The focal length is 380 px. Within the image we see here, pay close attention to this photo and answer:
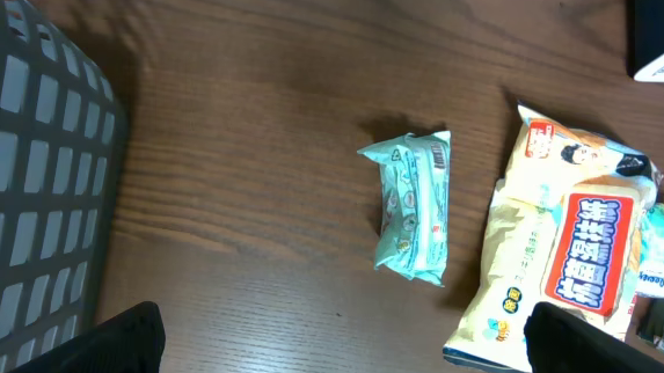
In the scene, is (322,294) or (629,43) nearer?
(322,294)

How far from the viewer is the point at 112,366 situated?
0.264 ft

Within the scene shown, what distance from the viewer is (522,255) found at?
27.9 centimetres

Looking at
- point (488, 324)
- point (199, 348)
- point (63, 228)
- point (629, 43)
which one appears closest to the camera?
point (63, 228)

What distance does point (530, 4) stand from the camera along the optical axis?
0.338 m

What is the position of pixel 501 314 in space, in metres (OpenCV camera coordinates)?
(0.123, 0.093, 0.267)

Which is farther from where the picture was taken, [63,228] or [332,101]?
[332,101]

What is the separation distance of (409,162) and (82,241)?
238 millimetres

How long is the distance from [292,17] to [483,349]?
1.009 feet

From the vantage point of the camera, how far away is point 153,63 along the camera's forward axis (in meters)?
0.322

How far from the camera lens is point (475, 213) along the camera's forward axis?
0.321m

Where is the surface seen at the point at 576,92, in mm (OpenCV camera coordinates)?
(221, -85, 333)

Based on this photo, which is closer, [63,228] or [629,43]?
[63,228]

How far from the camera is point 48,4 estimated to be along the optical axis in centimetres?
32.3

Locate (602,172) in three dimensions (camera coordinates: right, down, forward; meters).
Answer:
(0.199, -0.011, 0.271)

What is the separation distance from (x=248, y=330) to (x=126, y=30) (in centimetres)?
27.3

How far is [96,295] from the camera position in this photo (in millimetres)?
306

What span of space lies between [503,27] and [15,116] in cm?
35.8

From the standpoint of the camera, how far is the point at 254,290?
12.24 inches

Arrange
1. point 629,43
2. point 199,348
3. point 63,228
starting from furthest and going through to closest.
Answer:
1. point 629,43
2. point 199,348
3. point 63,228

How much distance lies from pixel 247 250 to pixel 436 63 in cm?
23.0

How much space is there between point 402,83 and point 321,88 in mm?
71

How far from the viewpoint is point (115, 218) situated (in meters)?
0.312
